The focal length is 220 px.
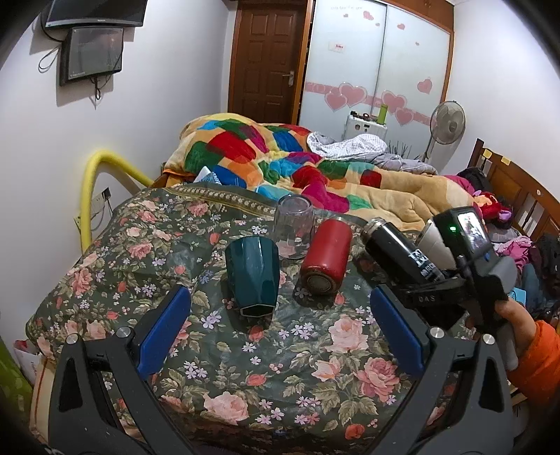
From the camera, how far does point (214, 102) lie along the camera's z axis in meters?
2.27

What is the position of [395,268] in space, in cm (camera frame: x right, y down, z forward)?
(16.6, 6.2, 27.6)

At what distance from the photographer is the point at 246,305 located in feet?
0.74

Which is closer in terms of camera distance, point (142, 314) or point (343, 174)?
point (142, 314)

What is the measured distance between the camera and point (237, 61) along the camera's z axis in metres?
2.09

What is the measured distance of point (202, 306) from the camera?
261 millimetres

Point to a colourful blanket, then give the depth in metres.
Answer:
[280, 158], 0.878 metres

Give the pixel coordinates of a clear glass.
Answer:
(293, 228)

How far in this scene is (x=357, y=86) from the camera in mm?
1669

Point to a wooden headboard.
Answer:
(517, 189)

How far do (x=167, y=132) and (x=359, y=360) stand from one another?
6.299 ft

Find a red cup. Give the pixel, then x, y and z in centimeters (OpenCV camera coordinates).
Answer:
(327, 257), at (6.0, 4.2, 27.2)

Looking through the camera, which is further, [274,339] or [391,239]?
[391,239]

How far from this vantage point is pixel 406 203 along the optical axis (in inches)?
24.99

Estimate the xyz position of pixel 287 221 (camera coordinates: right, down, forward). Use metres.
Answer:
(0.010, -0.007, 0.312)

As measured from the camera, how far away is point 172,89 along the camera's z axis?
1.35 meters

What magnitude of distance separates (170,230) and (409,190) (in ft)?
2.56

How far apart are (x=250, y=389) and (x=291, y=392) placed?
46 mm

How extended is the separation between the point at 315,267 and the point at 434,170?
901 mm

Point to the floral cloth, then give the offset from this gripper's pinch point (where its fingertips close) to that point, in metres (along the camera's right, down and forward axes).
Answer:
[245,378], offset (-0.038, 0.135, 0.062)

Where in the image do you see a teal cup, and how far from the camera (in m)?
(254, 277), 0.240 m

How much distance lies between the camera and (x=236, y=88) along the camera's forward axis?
2323mm

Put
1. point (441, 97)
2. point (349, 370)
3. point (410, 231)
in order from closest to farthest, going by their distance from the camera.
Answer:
point (349, 370)
point (410, 231)
point (441, 97)
